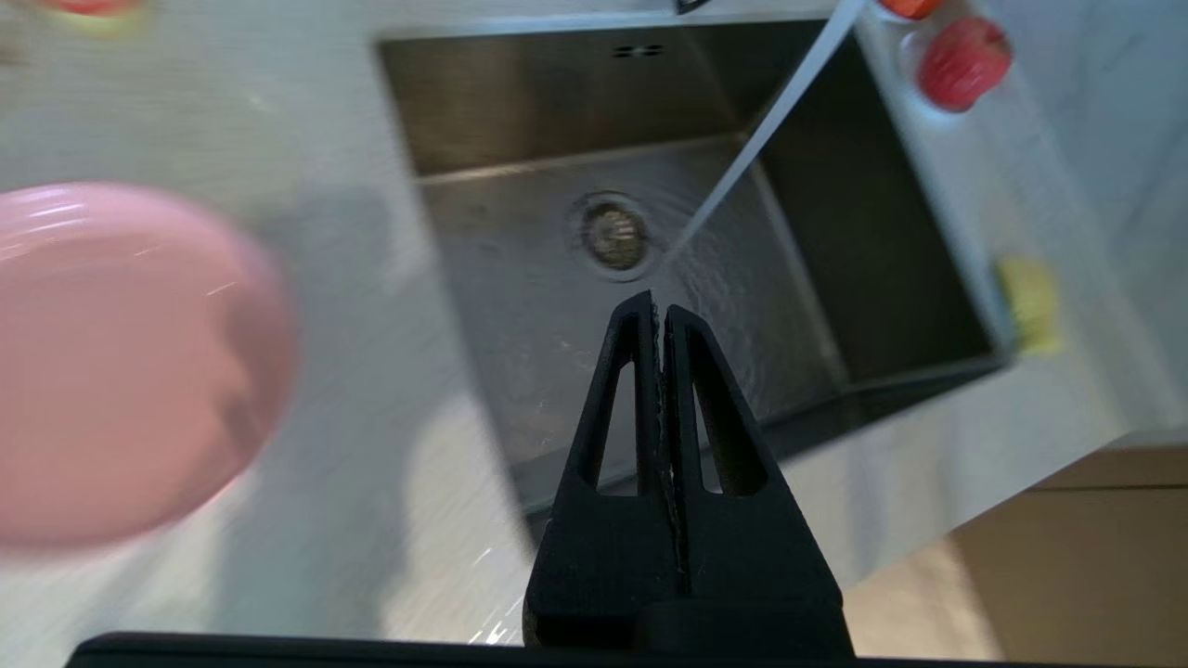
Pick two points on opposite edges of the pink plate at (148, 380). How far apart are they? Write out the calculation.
Real span ~ 18.9 cm
Opposite edges: (148, 189), (148, 529)
Apparent span = 529 - 189 = 340 px
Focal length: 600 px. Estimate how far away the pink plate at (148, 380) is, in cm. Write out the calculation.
Depth = focal length * real span / apparent span = 600 * 18.9 / 340 = 33.4 cm
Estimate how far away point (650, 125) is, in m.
0.70
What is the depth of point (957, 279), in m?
0.60
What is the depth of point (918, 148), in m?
0.61
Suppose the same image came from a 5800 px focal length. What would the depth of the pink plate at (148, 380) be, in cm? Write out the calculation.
Depth = focal length * real span / apparent span = 5800 * 18.9 / 340 = 322.4 cm
